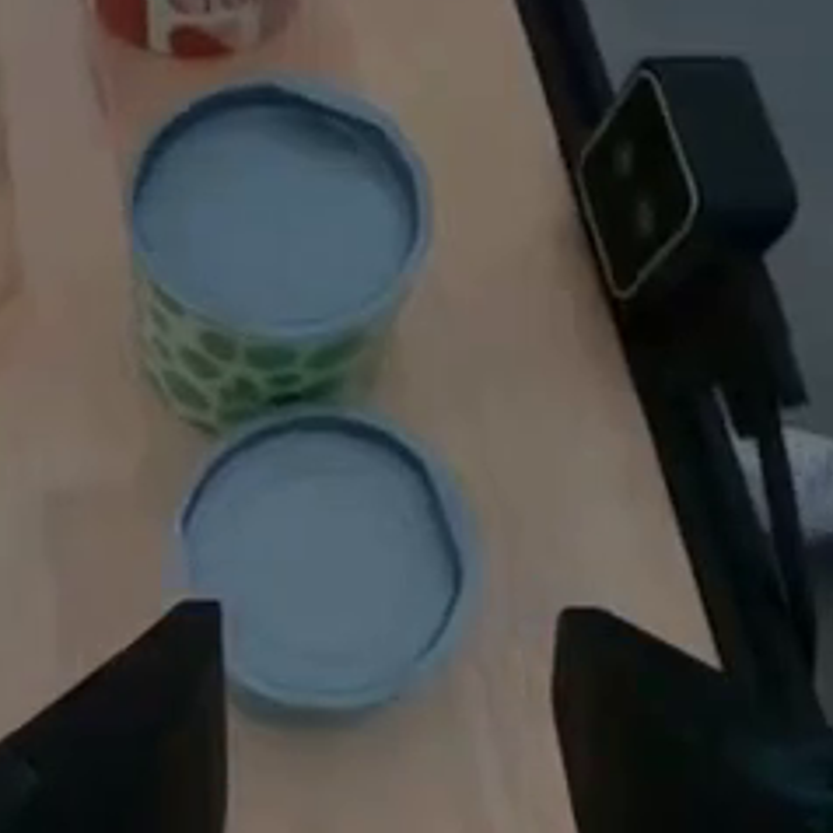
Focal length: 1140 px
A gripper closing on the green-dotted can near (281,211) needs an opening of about 6.0 centimeters.
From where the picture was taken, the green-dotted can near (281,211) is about 23.9 centimeters away.
